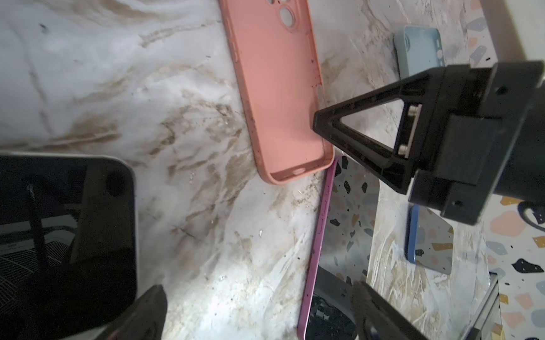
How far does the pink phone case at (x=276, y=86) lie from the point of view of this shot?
16.3cm.

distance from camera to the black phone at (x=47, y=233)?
7.8cm.

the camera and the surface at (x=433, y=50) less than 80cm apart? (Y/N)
Y.

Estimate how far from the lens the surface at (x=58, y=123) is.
8.8cm.

